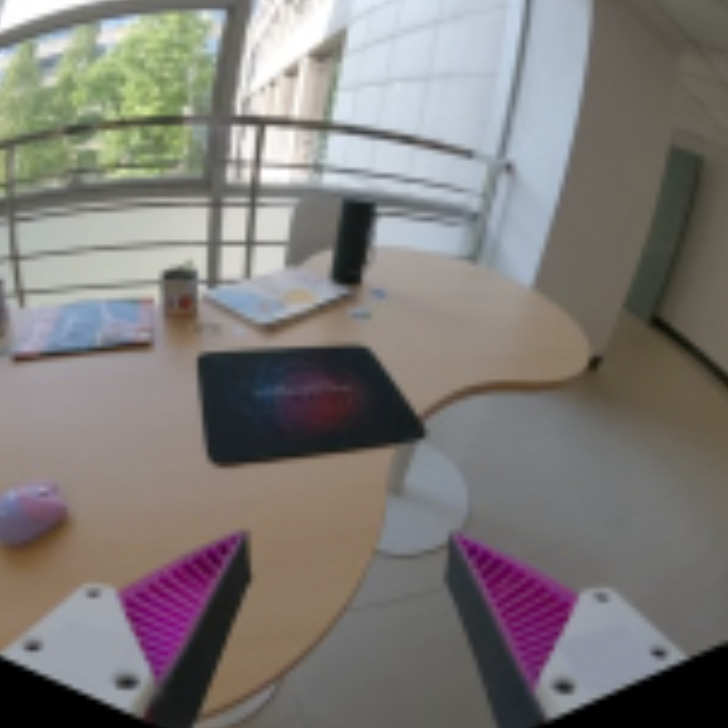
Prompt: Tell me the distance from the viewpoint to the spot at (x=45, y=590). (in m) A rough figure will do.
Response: 0.27 m

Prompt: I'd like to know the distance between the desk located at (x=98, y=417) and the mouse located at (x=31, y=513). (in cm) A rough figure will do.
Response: 20 cm

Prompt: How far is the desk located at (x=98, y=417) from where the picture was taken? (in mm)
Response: 487 mm

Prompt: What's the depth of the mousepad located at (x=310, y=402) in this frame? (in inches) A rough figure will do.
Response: 24 in

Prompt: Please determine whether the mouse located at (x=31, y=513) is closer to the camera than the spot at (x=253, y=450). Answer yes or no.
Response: yes

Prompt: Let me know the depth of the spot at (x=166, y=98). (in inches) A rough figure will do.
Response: 60 in

